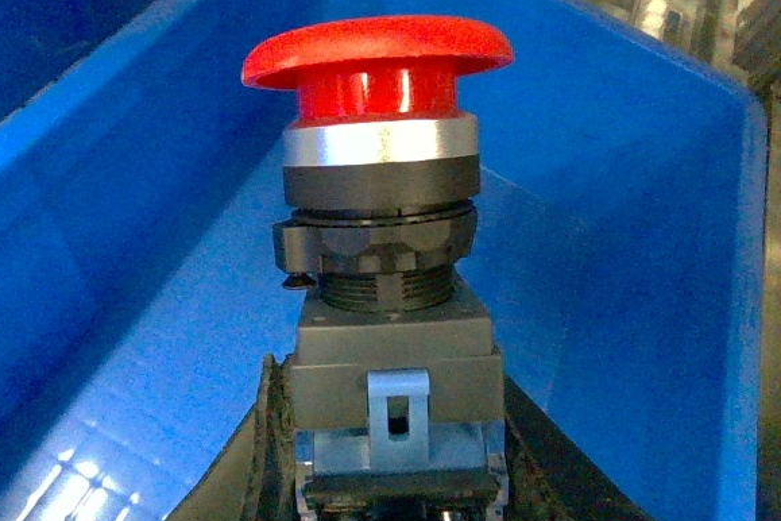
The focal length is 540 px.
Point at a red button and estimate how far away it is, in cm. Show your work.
Location: (393, 65)
Edges: (374, 18), (379, 117)
Size in the image = √((379 - 374)² + (117 - 18)²) = 99 px
Physical size ≈ 1.2 cm
Depth = focal length × physical size / size in the image = 540 × 1.2 / 99 = 6.5 cm
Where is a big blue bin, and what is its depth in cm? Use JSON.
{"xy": [104, 307], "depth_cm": 33.8}
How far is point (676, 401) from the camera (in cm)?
26.1
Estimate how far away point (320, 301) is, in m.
0.081
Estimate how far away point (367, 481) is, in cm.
7.2
